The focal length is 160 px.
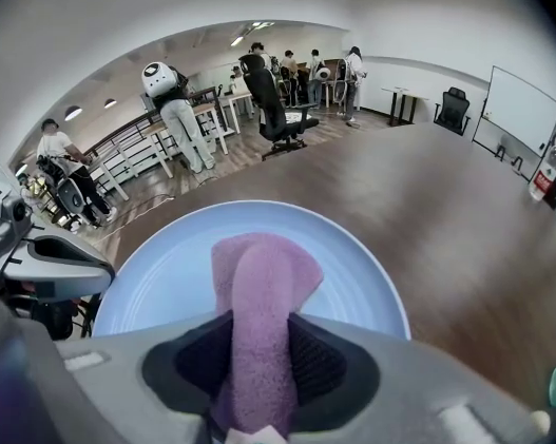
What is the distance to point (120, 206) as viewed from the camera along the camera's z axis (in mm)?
1835

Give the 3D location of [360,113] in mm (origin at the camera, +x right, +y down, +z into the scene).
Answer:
(2199, -2849, 3637)

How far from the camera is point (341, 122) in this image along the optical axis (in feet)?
10.010

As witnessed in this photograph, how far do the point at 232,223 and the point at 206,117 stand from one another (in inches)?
139.88

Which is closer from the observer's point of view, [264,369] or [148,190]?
[264,369]

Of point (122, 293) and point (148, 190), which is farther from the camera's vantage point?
point (148, 190)

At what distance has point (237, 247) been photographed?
114 millimetres

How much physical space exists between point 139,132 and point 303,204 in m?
3.987

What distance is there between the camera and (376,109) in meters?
3.414

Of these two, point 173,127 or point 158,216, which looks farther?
point 173,127

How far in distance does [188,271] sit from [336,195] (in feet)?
0.680

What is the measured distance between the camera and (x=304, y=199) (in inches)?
8.56

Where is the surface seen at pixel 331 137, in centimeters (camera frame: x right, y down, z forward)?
(89.3, -137.6, 245.5)

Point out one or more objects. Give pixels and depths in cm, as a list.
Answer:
- cloth [257,285]: 9.5 cm
- plate [161,274]: 14.2 cm

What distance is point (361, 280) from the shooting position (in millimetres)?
111

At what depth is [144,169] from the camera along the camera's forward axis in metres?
2.497

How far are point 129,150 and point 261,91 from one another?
10.155ft

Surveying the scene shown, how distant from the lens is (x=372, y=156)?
29.2 cm
